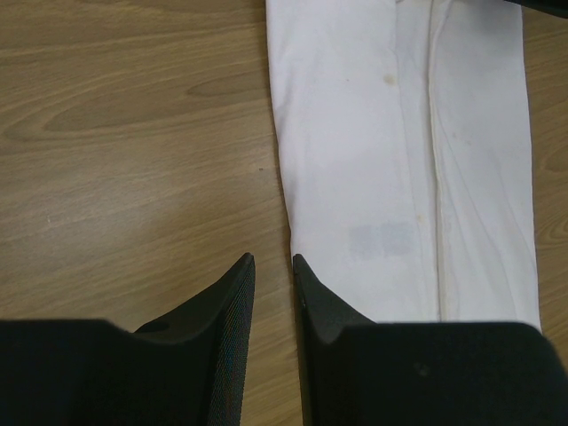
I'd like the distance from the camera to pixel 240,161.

Approx. 262 millimetres

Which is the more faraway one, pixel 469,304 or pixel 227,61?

Pixel 469,304

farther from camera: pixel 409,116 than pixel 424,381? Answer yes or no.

Yes

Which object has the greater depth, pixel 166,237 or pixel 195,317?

Pixel 166,237

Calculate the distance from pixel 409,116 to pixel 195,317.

Approx. 275 millimetres

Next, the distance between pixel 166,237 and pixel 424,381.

Approx. 240 millimetres

